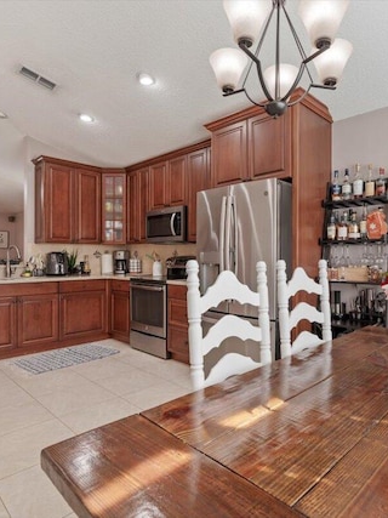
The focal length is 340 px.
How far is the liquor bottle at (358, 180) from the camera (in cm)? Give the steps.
Edges: (358, 163), (358, 197)
Actual size ≈ 27.8 cm
Size in the image = 197 − 163 = 34 px
Distance = focal length × actual size / size in the image = 340 × 27.8 / 34 = 278.0 cm
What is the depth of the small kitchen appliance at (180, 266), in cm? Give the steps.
Edges: (167, 258), (195, 258)
Actual size ≈ 34.1 cm
Size in the image = 195 − 167 = 28 px
Distance = focal length × actual size / size in the image = 340 × 34.1 / 28 = 414.1 cm
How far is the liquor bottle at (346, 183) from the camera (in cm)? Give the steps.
Edges: (346, 167), (345, 199)
Actual size ≈ 27.3 cm
Size in the image = √((346 − 345)² + (199 − 167)²) = 32 px
Distance = focal length × actual size / size in the image = 340 × 27.3 / 32 = 290.1 cm
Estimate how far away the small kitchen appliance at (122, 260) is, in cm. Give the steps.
Edges: (121, 249), (121, 274)
Actual size ≈ 37.4 cm
Size in the image = 274 − 249 = 25 px
Distance = focal length × actual size / size in the image = 340 × 37.4 / 25 = 508.6 cm
